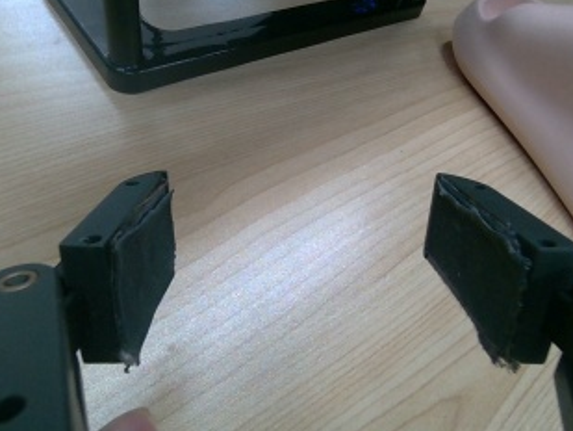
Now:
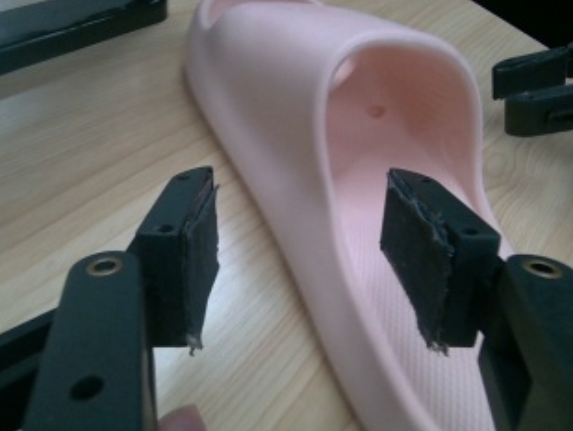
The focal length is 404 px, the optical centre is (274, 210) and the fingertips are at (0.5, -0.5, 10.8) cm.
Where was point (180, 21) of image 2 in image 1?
[434, 17]
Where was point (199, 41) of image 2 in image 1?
[478, 29]
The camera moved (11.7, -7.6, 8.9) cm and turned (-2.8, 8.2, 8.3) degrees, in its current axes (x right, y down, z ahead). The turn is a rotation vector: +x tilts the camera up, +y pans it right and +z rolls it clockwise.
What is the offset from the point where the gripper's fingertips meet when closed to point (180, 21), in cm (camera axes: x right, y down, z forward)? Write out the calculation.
In image 1: (434, 17)
Lens distortion: small
Corrected for the turn = (434, 17) rotated by (2.8, -8.2, -8.3) degrees = (344, -16)
Shift in x = 344 - 180 = 164 px
Pixels from centre = 344 - 274 = 70 px
Depth = (focal length * move right - pixels from centre * move ahead) / shift = (404 * 11.7 - 70 * 8.9) / 164 = (4726.8 - 623) / 164 = 4103.8 / 164 = 25.0 cm
Right of the camera = (x - centre x) * depth / focal length = (180 - 274) * 25.0 / 404 = -5.8 cm
Down from the camera = (y - centre y) * depth / focal length = (21 - 210) * 25.0 / 404 = -11.7 cm
Offset = (right, down, depth) - fingertips = (-5.8, -11.7, 25.0) - (0.5, -0.5, 10.8) = (-6.3, -11.2, 14.2) cm
Is that point where the fingertips would close? no
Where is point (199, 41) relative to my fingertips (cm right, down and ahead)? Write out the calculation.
In image 1: (478, 29)
Lens distortion: small
Corrected for the turn = (478, 29) rotated by (2.8, -8.2, -8.3) degrees = (386, -7)
Shift in x = 386 - 199 = 187 px
Pixels from centre = 386 - 274 = 112 px
Depth = (focal length * move right - pixels from centre * move ahead) / shift = (404 * 11.7 - 112 * 8.9) / 187 = (4726.8 - 996.8) / 187 = 3730 / 187 = 19.9 cm
Right of the camera = (x - centre x) * depth / focal length = (199 - 274) * 19.9 / 404 = -3.7 cm
Down from the camera = (y - centre y) * depth / focal length = (41 - 210) * 19.9 / 404 = -8.3 cm
Offset = (right, down, depth) - fingertips = (-3.7, -8.3, 19.9) - (0.5, -0.5, 10.8) = (-4.2, -7.8, 9.1) cm
Is that point where the fingertips would close? no
